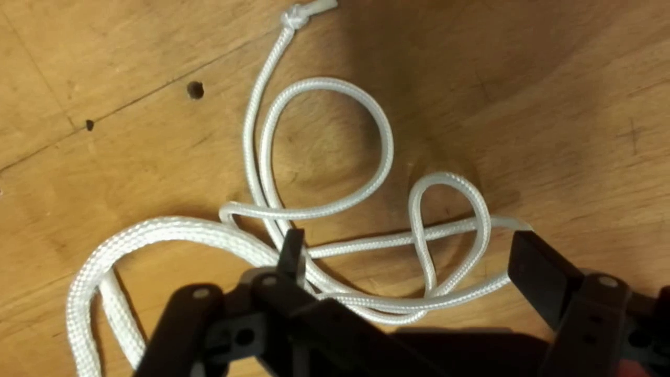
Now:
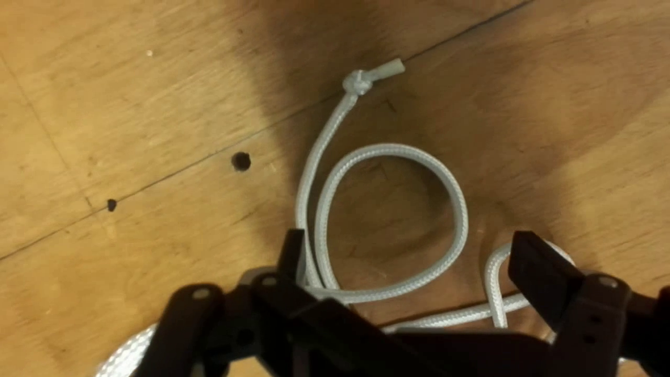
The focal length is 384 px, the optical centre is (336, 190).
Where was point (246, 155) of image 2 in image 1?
[199, 84]
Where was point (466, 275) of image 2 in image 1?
[397, 204]
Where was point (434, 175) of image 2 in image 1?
[367, 110]
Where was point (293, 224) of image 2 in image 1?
[242, 150]
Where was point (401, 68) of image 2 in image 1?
[334, 3]
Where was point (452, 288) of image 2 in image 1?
[383, 214]
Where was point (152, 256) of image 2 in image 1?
[126, 171]
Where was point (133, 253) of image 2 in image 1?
[110, 168]
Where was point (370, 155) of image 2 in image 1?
[307, 88]
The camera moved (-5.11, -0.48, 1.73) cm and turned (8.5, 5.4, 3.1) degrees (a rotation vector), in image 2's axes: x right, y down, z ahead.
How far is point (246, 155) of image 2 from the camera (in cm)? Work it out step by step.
In image 1: (199, 84)
Lens distortion: small
Without the rotation = (199, 84) rotated by (-8.5, -5.4, -3.1) degrees = (157, 149)
Parallax in x = 157 − 246 = -89 px
Pixels from centre = 157 − 336 = -179 px
Depth = (focal length × move right − pixels from centre × move ahead) ÷ parallax = (384 × (-5.11) − (-179) × 1.73) ÷ (-89) = (-1962.24 − (-309.67)) ÷ (-89) = -1652.57 ÷ (-89) = 18.6 cm
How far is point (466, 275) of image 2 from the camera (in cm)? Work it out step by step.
In image 1: (397, 204)
Lens distortion: small
Without the rotation = (397, 204) rotated by (-8.5, -5.4, -3.1) degrees = (363, 259)
Parallax in x = 363 − 466 = -103 px
Pixels from centre = 363 − 336 = 27 px
Depth = (focal length × move right − pixels from centre × move ahead) ÷ parallax = (384 × (-5.11) − 27 × 1.73) ÷ (-103) = (-1962.24 − 46.71) ÷ (-103) = -2008.95 ÷ (-103) = 19.5 cm
